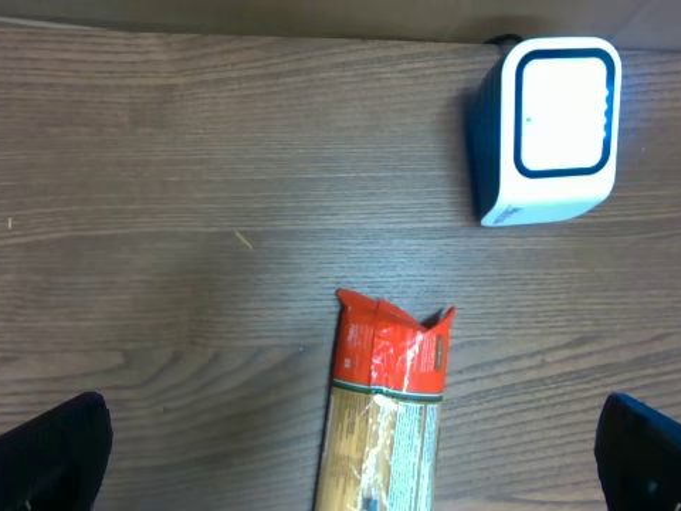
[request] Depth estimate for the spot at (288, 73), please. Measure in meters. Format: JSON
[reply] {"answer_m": 0.383}
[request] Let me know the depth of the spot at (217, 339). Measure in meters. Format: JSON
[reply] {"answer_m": 0.349}
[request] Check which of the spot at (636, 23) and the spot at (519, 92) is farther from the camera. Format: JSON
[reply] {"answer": "spot at (636, 23)"}
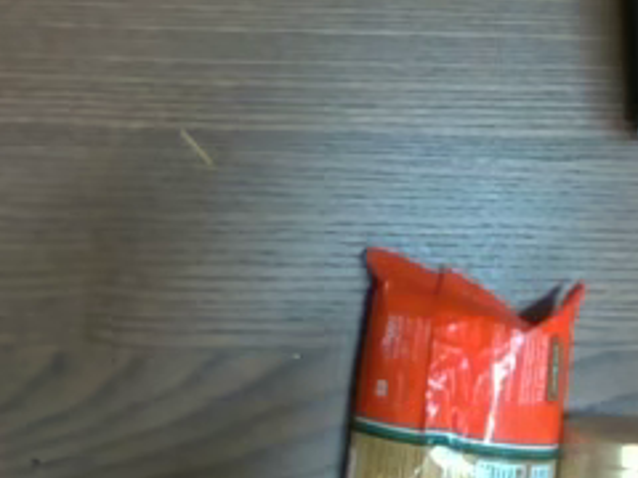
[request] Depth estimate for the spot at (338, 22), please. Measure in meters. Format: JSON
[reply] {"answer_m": 0.368}
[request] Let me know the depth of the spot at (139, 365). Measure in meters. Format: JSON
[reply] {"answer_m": 0.356}
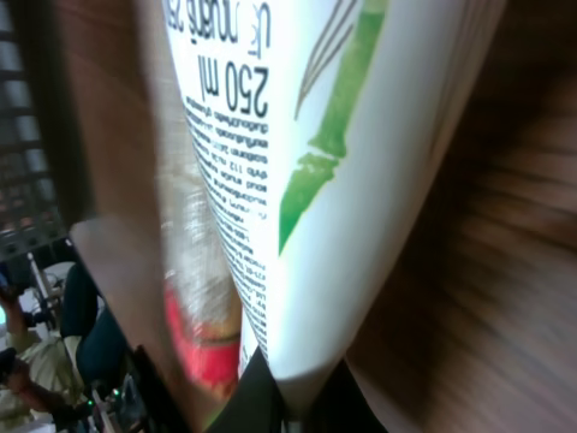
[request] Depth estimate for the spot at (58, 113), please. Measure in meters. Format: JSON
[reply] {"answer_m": 0.455}
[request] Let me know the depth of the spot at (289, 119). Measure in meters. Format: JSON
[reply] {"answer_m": 0.065}
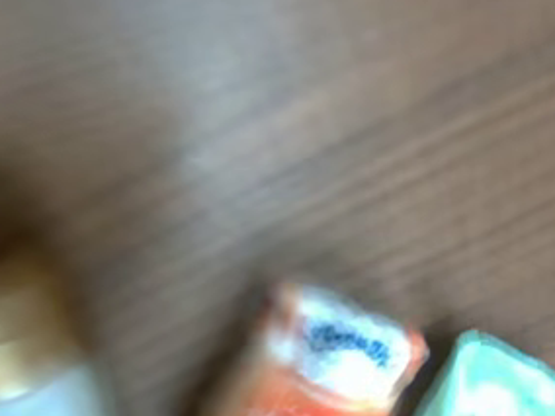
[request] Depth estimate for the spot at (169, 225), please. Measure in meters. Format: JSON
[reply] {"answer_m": 0.195}
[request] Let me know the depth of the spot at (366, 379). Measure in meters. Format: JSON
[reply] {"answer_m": 0.177}
